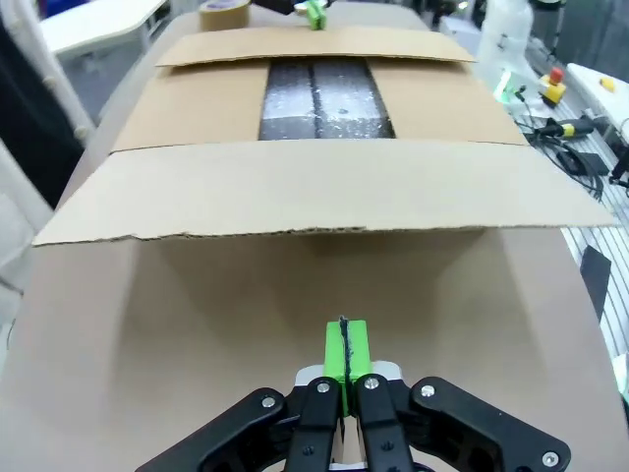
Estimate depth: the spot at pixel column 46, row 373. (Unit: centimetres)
around 23.8 centimetres
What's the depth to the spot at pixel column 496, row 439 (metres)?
around 0.072 metres
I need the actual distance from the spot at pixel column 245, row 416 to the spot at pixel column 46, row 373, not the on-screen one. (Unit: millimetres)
around 272 millimetres
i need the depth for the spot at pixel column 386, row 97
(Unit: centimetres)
around 29.2 centimetres
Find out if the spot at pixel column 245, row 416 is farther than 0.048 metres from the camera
yes
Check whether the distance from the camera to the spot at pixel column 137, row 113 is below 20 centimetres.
no
